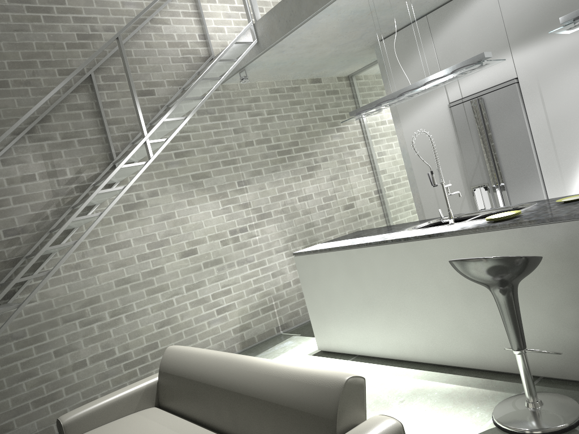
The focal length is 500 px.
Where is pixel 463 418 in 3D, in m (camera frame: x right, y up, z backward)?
(0.99, -1.14, -2.84)

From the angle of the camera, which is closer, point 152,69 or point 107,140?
point 107,140

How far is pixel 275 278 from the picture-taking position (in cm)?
592

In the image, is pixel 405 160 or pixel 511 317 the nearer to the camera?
pixel 511 317

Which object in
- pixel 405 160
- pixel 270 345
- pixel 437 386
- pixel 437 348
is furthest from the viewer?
pixel 405 160

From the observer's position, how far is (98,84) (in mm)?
4999

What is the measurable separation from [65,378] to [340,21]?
4147mm

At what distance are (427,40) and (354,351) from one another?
10.8 feet

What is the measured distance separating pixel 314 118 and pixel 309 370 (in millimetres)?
4917

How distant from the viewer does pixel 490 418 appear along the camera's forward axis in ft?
9.06

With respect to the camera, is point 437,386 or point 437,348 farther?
point 437,348

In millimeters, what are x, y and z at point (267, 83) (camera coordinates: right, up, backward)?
(-272, 1668, -6256)

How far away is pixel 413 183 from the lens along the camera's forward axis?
230 inches

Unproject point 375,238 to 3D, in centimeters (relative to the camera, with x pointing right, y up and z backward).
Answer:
(71, -17, -411)

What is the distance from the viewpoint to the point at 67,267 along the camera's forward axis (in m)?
4.60

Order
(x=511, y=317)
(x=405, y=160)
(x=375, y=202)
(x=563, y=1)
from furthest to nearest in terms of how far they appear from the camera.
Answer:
(x=375, y=202) > (x=405, y=160) > (x=563, y=1) > (x=511, y=317)

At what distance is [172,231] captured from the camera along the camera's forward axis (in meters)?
5.24

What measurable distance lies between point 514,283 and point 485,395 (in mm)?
890

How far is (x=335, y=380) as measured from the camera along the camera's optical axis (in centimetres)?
198

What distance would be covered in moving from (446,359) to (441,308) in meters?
0.39

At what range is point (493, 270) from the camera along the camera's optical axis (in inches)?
96.9

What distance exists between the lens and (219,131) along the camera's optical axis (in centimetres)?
575

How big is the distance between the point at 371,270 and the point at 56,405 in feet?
9.77
